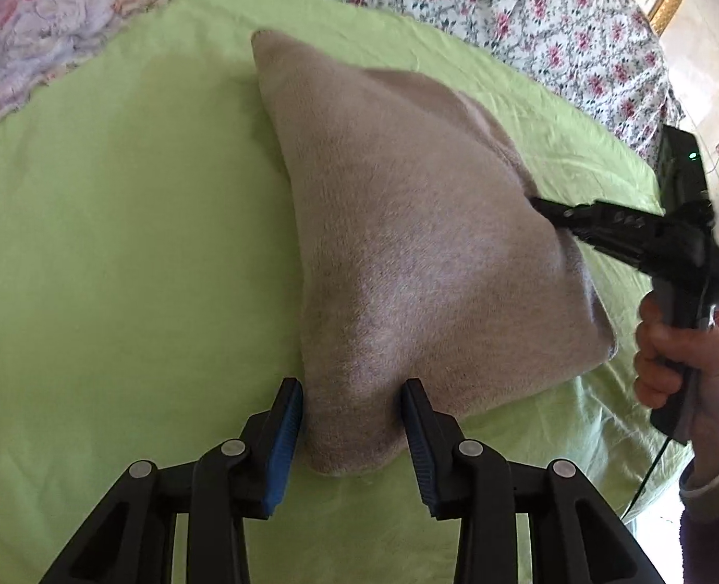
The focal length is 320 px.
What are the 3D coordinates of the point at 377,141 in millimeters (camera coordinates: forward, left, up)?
(148, -9, 75)

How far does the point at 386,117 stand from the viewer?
16.5 centimetres

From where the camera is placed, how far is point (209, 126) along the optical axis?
20.4 cm

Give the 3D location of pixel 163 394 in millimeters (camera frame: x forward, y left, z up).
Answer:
(116, 86, -44)

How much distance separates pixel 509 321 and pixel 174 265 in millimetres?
182

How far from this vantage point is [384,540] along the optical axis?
0.111 meters

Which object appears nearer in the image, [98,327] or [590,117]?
[98,327]

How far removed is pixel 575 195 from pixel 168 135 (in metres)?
0.498

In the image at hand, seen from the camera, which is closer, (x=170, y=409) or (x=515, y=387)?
(x=170, y=409)

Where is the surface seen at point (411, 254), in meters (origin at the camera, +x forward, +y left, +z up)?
(0.128, -0.021, 0.015)

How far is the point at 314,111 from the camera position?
0.154 m

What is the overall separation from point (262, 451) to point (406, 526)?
0.297ft

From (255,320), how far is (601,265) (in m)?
0.369

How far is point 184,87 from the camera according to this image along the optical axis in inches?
8.68

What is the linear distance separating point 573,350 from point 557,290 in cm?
4.2

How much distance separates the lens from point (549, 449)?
6.40 inches

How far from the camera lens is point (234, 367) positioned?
0.134 m

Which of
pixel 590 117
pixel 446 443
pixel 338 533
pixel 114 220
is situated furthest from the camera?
pixel 590 117

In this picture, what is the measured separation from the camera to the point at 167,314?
0.443 feet

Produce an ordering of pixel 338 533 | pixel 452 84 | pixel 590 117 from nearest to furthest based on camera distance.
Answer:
1. pixel 338 533
2. pixel 452 84
3. pixel 590 117

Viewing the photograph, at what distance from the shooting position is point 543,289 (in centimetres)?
16.9

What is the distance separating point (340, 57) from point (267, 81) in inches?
7.94

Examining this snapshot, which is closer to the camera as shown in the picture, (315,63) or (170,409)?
(170,409)
